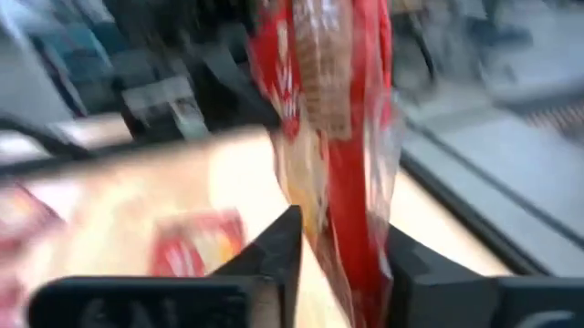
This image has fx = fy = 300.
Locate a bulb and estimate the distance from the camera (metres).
bulb not found
